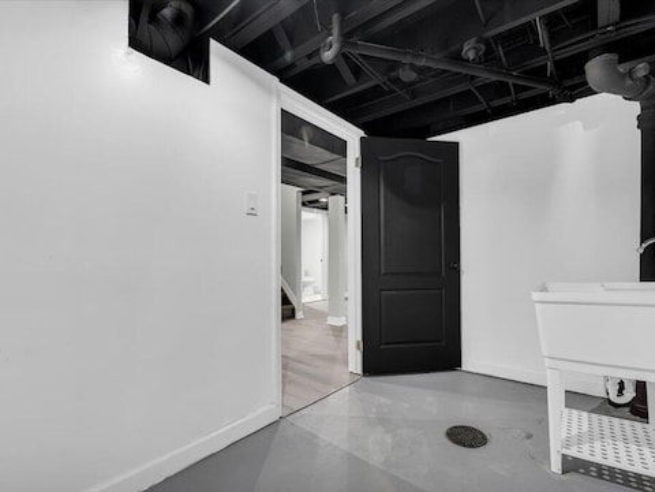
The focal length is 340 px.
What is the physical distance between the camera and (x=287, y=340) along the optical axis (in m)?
3.98

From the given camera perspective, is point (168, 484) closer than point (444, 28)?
Yes

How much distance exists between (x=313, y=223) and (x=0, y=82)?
7.50 meters

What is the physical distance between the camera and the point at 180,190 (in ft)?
5.30

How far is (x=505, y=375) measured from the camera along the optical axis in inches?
103

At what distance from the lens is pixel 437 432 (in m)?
1.86

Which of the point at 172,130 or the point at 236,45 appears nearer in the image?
the point at 172,130

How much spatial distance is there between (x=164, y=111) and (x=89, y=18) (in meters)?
0.38

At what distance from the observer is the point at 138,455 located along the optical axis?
1442mm

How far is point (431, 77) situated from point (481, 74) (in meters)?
0.41

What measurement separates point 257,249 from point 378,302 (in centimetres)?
123

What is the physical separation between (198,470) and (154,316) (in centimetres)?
73

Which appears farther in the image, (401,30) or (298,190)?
(298,190)

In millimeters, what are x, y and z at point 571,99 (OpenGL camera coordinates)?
(1675, 1008, -2312)

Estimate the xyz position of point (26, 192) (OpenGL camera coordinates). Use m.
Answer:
(-0.98, 0.18, -1.16)

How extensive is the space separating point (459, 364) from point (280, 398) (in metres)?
1.60

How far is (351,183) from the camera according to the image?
2.90 meters

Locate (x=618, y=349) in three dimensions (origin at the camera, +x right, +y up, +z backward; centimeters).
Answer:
(112, -39, -128)

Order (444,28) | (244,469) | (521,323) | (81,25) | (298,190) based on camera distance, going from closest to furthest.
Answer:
1. (81,25)
2. (244,469)
3. (444,28)
4. (521,323)
5. (298,190)

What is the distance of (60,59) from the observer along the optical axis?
124 centimetres

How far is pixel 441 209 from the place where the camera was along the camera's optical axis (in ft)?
9.31

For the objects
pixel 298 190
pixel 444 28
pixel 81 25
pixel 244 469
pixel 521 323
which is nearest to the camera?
pixel 81 25

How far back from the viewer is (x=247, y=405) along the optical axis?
190 cm
